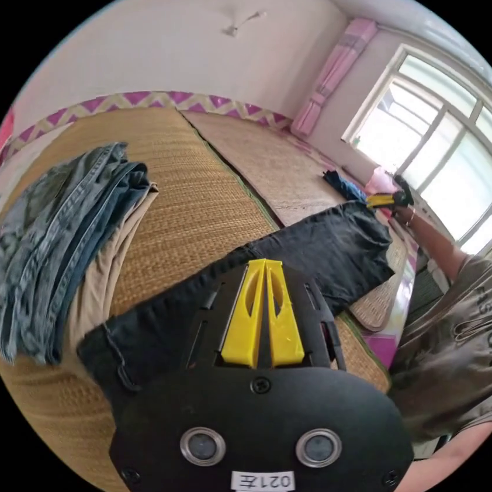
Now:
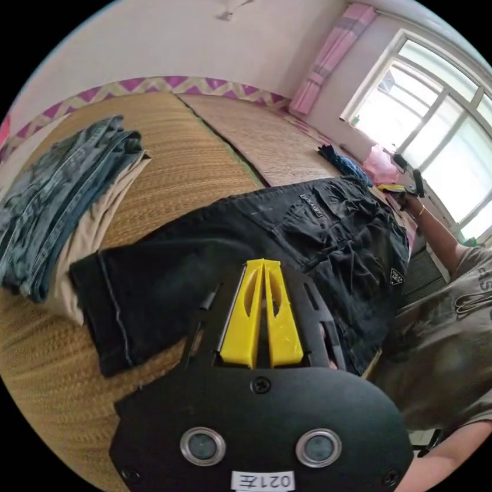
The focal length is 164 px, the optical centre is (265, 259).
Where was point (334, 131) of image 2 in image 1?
[335, 152]
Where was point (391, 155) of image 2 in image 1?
[392, 176]
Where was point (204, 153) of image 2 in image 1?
[214, 186]
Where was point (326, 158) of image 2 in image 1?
[331, 184]
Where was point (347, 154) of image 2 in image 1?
[350, 177]
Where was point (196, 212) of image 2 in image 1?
[214, 264]
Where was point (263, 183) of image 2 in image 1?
[277, 222]
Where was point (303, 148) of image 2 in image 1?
[308, 173]
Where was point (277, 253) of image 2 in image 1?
hidden
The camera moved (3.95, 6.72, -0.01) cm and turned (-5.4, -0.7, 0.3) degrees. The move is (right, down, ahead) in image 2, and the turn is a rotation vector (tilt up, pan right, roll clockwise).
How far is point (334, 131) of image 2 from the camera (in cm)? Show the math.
Same point in image 1: (335, 152)
Lens distortion: too large to triangulate
Depth ≈ 145.1 cm
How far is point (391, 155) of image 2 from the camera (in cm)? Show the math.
Same point in image 1: (392, 176)
Lens distortion: too large to triangulate
Depth ≈ 122.1 cm
